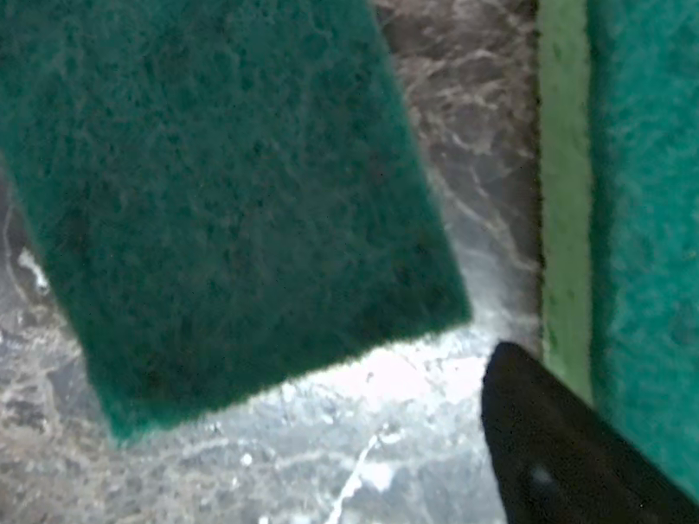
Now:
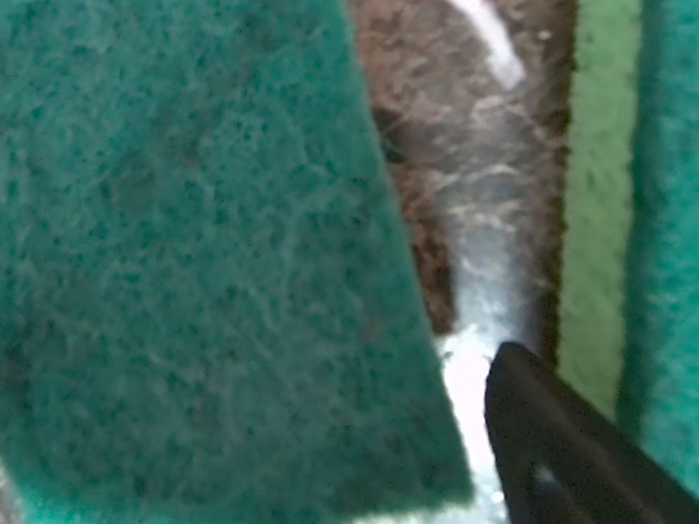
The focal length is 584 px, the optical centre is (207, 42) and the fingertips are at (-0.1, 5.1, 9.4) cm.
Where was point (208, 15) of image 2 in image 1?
out of view
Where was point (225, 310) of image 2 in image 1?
[253, 164]
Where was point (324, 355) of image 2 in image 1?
[338, 198]
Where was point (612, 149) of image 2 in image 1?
[571, 19]
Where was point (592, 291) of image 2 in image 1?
[564, 148]
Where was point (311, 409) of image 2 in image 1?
[330, 247]
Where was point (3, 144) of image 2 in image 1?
[62, 29]
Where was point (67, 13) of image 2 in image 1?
out of view
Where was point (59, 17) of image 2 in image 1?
out of view
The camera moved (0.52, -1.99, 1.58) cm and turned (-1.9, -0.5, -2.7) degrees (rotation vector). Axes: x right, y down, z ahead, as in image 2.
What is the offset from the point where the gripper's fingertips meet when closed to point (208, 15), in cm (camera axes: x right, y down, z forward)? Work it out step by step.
Match in image 1: out of view, so can't triangulate
Depth by eye ≈ 8.0 cm
Right of the camera = (x − centre x) × depth ÷ focal length = (208 − 207) × 8.0 ÷ 584 = 0.0 cm
Down from the camera = (y − centre y) × depth ÷ focal length = (15 − 42) × 8.0 ÷ 584 = -0.4 cm
From the fingertips = (right, down, depth) − fingertips = (0.0, -0.4, 8.0) − (-0.1, 5.1, 9.4) = (0.1, -5.5, -1.4) cm
Between the fingers? no
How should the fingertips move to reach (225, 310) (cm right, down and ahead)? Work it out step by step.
Match in image 1: (253, 164)
Lens distortion: small
With the camera's turn undone = (253, 164) rotated by (1.9, 0.5, 2.7) degrees = (253, 146)
Disparity in y = 146 − 310 = -164 px
Pixels from centre = 146 − 42 = 104 px
Depth = (focal length × move down − pixels from centre × move ahead) ÷ disparity = (584 × (-1.99) − 104 × 1.58) ÷ (-164) = (-1162.16 − 164.32) ÷ (-164) = -1326.48 ÷ (-164) = 8.1 cm
Right of the camera ≈ 0.2 cm
Down from the camera ≈ 3.5 cm
From the fingertips = (right, down, depth) − fingertips = (0.2, 3.5, 8.1) − (-0.1, 5.1, 9.4) = (0.3, -1.6, -1.3) cm
Between the fingers? no
